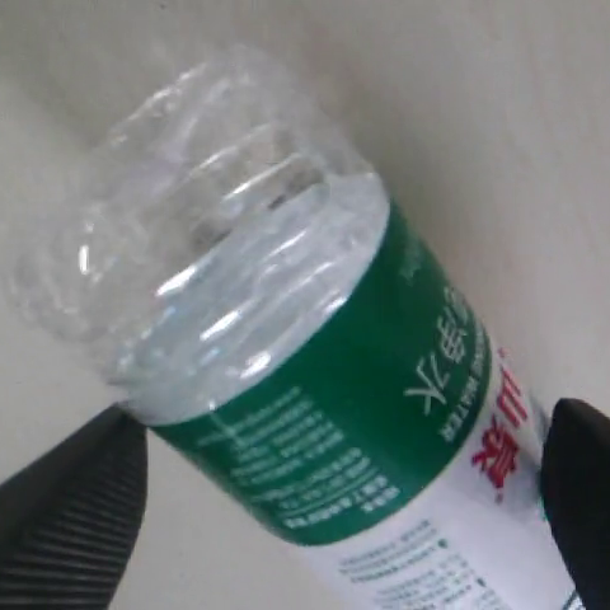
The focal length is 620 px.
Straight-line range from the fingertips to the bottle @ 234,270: 5 cm.
